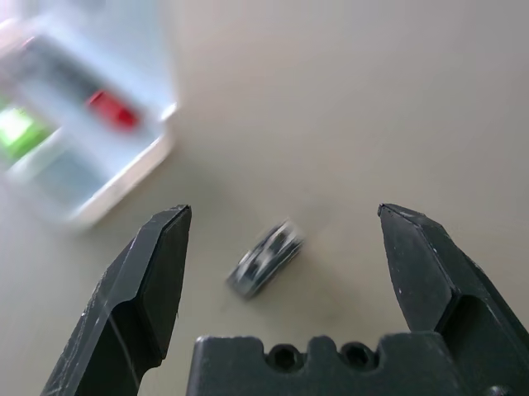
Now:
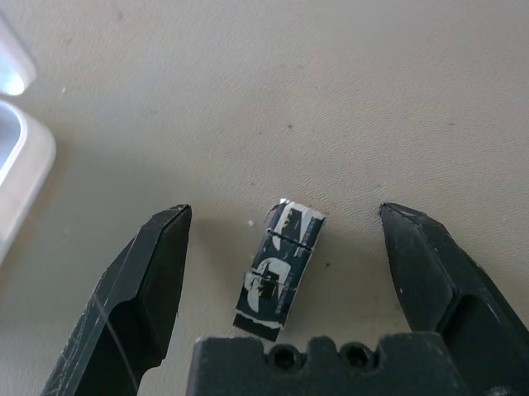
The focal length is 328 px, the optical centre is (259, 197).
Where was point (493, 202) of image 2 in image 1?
hidden
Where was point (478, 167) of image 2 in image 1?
hidden
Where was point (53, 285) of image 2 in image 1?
[115, 232]
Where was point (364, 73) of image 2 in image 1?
[348, 170]
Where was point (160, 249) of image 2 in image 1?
on the gripper
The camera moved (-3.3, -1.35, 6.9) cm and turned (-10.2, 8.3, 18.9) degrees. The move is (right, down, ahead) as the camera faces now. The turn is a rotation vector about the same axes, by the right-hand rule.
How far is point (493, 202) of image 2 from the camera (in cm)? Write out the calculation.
Match in image 1: hidden, so can't triangulate
Depth: about 12.5 cm
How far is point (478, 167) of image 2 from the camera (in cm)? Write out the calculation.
Match in image 1: hidden, so can't triangulate
Depth: about 12.9 cm
